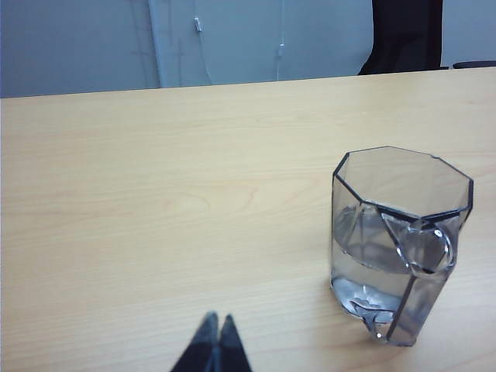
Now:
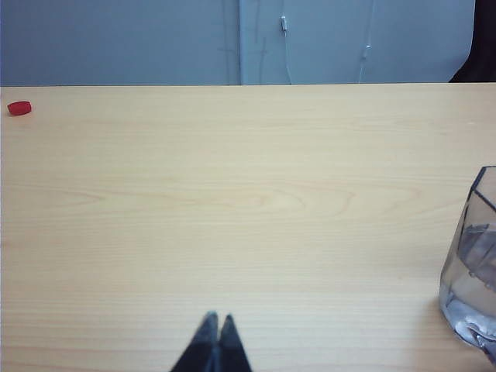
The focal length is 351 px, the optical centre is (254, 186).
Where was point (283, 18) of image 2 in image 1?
[196, 19]
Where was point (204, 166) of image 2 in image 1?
[106, 176]
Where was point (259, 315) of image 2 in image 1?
[159, 322]
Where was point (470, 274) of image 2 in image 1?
[343, 252]
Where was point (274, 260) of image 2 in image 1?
[177, 263]
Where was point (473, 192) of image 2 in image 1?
[336, 178]
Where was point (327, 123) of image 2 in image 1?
[235, 122]
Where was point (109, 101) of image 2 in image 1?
[0, 116]
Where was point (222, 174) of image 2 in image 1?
[126, 183]
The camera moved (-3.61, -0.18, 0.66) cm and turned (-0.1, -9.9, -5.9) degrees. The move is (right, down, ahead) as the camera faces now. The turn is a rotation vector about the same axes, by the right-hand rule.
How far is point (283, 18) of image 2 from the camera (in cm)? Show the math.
Match in image 1: (196, 19)
Lens distortion: small
Without the rotation = (196, 19) rotated by (0.1, 9.9, 5.9) degrees = (274, 18)
Shift in x = 274 - 283 = -9 px, too small to triangulate
Depth by eye ≈ 166.3 cm
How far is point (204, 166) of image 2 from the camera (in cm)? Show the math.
Match in image 1: (106, 176)
Lens distortion: small
Without the rotation = (106, 176) rotated by (0.1, 9.9, 5.9) degrees = (175, 165)
Shift in x = 175 - 204 = -29 px
Pixels from centre = 175 - 254 = -79 px
Depth = (focal length × move right - pixels from centre × move ahead) / shift = (351 × (-3.61) - (-79) × 0.66) / (-29) = (-1267.11 - (-52.14)) / (-29) = -1214.97 / (-29) = 41.9 cm
